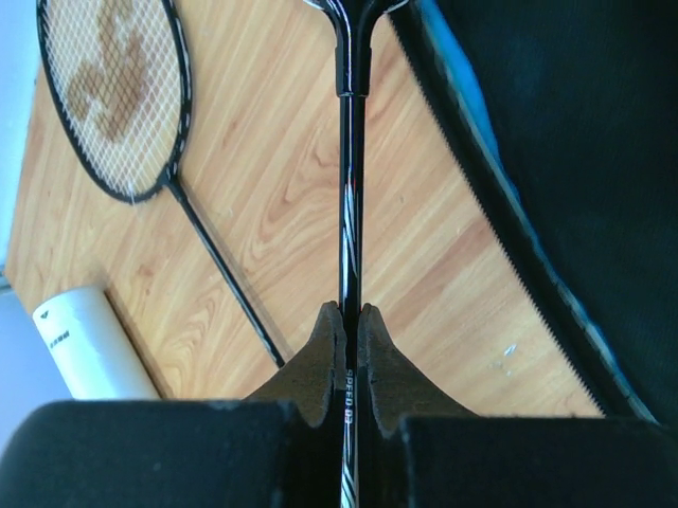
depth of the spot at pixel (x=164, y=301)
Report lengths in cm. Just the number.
43.0
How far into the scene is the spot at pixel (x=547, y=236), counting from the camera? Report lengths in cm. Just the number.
21.1
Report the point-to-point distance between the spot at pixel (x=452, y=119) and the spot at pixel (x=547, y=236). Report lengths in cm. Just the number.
7.3
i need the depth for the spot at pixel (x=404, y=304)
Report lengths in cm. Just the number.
27.2
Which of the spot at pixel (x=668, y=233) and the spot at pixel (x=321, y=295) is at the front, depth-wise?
spot at pixel (x=668, y=233)
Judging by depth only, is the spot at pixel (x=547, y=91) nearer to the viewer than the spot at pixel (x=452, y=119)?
Yes
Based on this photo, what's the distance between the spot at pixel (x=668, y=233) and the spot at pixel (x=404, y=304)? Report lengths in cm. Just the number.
13.9
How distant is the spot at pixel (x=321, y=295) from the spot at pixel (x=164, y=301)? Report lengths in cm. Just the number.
19.3
